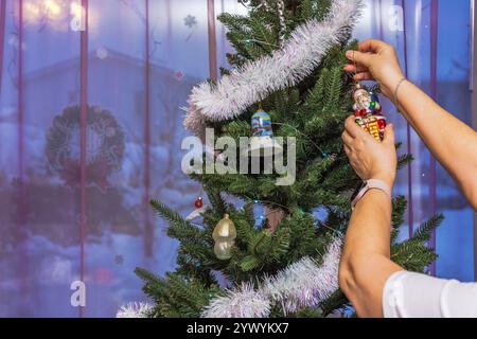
<question>The colorful figurine ornament @ (369, 112) — how wide is it in reality? I need it in cm. No need to be exact.</question>
<answer>5</answer>
<question>Which object is physically larger, the colorful figurine ornament @ (369, 112) or the white bracelet @ (370, 186)?</question>
<answer>colorful figurine ornament</answer>
<question>How far is the colorful figurine ornament @ (369, 112) located from the white bracelet @ (370, 186)? I need it in cm. No need to be exact.</question>
<answer>17</answer>
<question>Longest side of the silver bell ornament @ (263, 136) — how long? I need it in cm. No need to be exact.</question>
<answer>8</answer>
